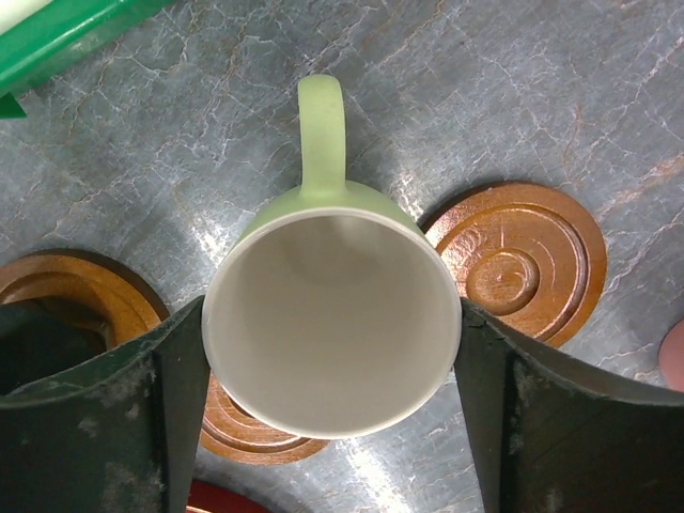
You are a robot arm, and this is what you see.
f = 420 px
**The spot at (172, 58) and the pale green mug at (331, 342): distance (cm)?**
About 15 centimeters, straight-line.

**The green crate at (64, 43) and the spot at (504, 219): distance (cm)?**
About 20 centimeters, straight-line.

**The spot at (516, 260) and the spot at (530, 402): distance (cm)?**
About 15 centimeters, straight-line.

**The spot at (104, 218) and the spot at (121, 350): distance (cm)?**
About 15 centimeters, straight-line.

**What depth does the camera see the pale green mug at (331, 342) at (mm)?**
It's 177 millimeters away.

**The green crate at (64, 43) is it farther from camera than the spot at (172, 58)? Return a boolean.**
false

